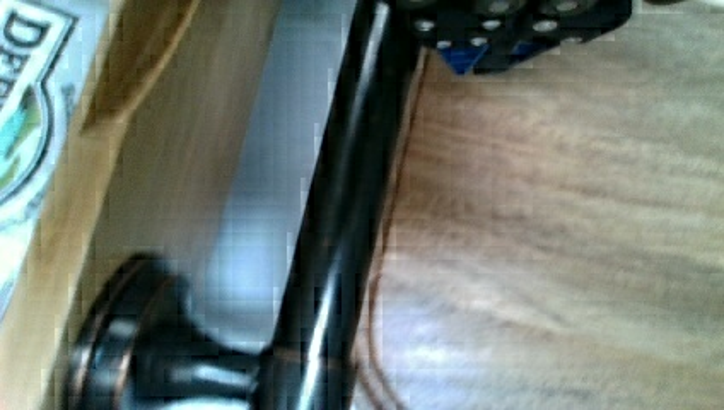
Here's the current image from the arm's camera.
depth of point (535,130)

22 cm

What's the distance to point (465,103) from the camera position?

22 cm

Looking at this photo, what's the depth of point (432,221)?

21 cm

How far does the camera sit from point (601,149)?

22 cm

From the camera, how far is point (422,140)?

22 cm

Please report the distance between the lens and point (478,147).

22 cm

